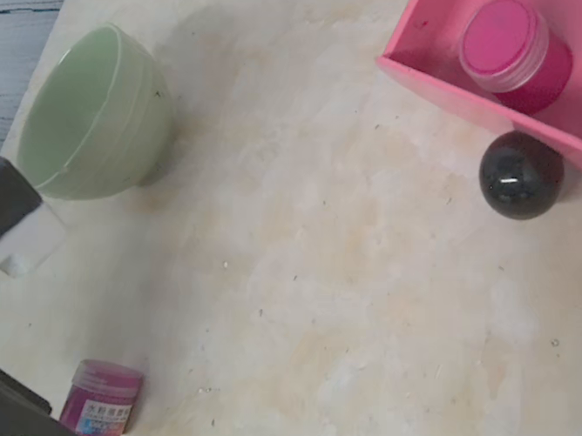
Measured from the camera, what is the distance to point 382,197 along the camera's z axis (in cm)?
27.4

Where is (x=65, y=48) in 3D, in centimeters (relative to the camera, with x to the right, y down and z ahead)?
(-22.0, -16.4, 64.8)

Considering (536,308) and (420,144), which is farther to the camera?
(420,144)

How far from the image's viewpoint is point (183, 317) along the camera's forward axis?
14.00 inches

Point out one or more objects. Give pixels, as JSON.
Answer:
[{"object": "pale green bowl", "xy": [95, 109]}]

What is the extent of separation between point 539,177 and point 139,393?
0.263 meters

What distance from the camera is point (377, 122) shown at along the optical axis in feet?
0.953

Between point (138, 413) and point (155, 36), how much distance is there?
285mm

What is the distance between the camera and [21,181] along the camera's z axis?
0.293 metres

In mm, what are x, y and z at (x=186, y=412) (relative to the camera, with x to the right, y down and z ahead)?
(-49, 92, 329)

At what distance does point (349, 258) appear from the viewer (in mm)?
278

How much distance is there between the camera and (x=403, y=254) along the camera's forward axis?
25.5 cm

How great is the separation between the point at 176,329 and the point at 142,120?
122mm

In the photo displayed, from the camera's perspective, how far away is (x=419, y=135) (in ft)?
0.881

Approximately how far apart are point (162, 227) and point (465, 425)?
0.809 ft

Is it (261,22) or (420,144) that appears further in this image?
(261,22)

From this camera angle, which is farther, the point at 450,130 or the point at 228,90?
the point at 228,90

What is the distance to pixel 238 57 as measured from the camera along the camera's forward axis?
40.4cm
